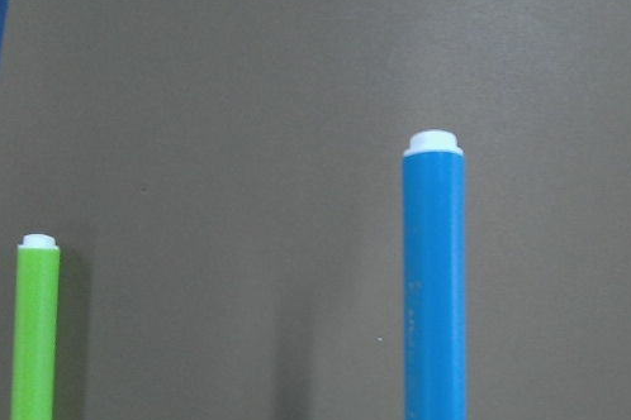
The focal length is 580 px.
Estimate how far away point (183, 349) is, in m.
0.26
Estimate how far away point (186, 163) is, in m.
0.26
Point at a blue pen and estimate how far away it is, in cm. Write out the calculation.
Position in the image: (432, 160)
Edge pixels: (405, 344), (463, 344)
Size in the image = 463 - 405 = 58 px
True size ≈ 1.4 cm
Distance from the camera = focal length · true size / size in the image = 580 · 1.4 / 58 = 14.0 cm
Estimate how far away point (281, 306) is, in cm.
26.2
